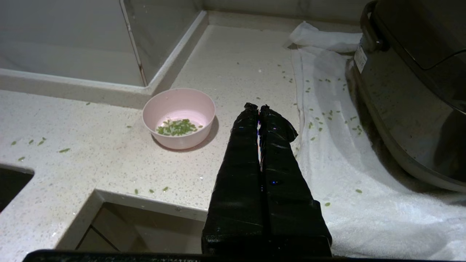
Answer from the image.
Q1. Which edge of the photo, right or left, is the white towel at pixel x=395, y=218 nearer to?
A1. right

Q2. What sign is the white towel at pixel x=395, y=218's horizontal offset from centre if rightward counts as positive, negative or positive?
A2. positive

